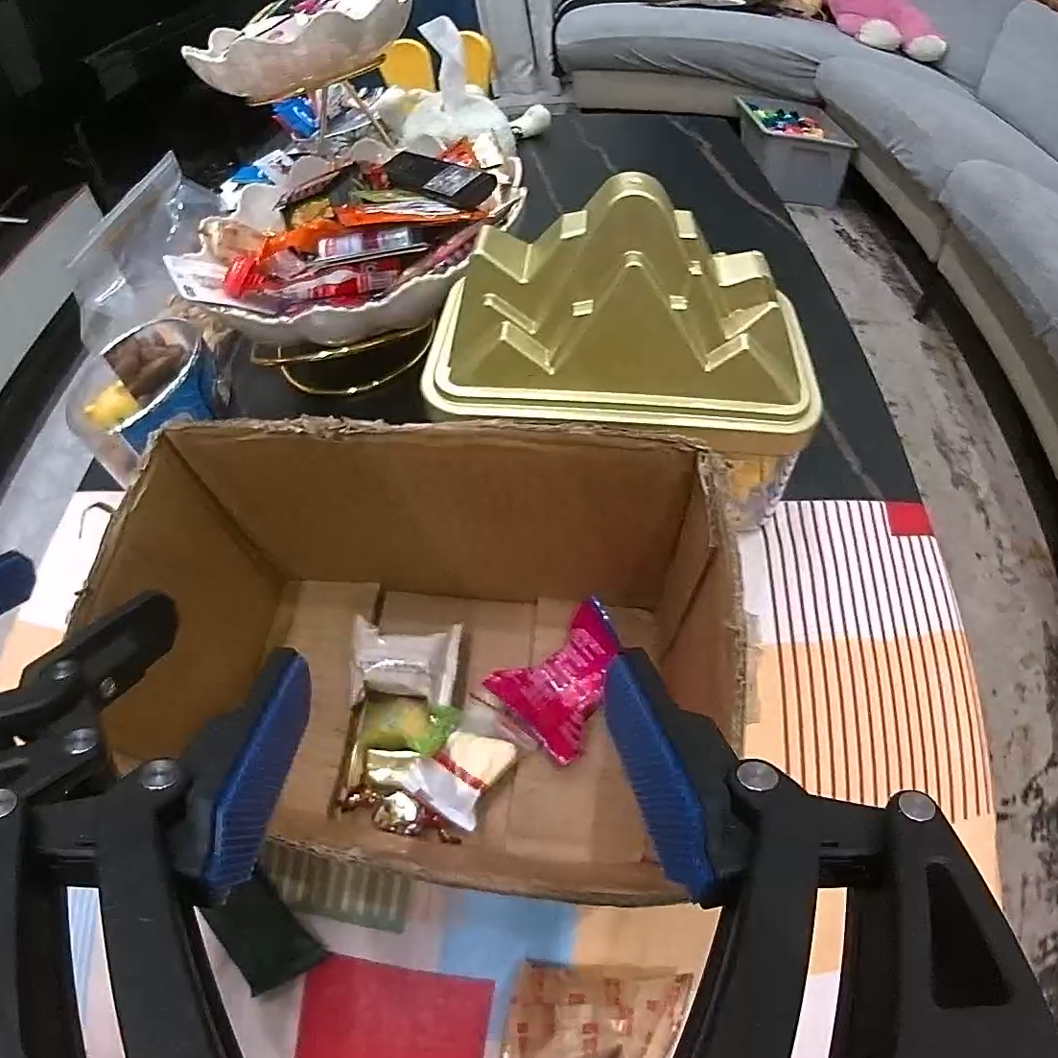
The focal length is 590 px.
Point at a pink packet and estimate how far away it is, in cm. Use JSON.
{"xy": [552, 697], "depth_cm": 25.9}
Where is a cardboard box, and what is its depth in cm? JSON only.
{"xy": [275, 532], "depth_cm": 30.6}
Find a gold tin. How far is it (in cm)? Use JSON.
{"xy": [617, 320], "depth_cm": 25.4}
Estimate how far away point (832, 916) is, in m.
0.198
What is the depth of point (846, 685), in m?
0.269
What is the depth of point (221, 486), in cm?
27.5
